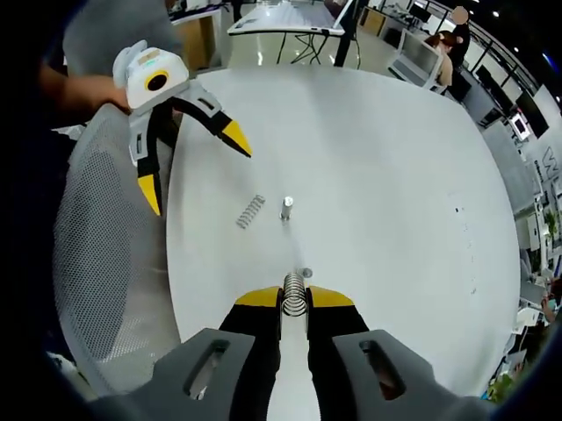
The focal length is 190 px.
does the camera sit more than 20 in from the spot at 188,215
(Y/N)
N.
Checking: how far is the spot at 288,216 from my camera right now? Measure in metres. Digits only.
0.256
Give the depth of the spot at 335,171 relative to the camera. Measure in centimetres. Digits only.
29.9
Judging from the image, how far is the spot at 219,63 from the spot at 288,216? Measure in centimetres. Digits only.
232.9
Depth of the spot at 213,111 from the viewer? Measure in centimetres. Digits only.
19.0
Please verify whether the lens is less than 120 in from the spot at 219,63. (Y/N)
Y.
